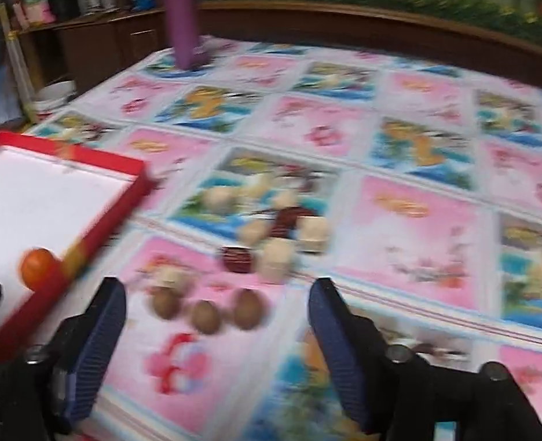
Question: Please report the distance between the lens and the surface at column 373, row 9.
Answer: ~110.9 centimetres

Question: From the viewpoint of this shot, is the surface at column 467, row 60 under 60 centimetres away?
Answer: No

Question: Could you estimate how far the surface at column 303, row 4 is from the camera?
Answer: ~114.5 centimetres

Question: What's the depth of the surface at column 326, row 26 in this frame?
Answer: ~117.0 centimetres

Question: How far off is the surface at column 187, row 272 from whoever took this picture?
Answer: ~26.1 centimetres

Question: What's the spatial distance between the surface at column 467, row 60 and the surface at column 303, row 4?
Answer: ~64.2 centimetres

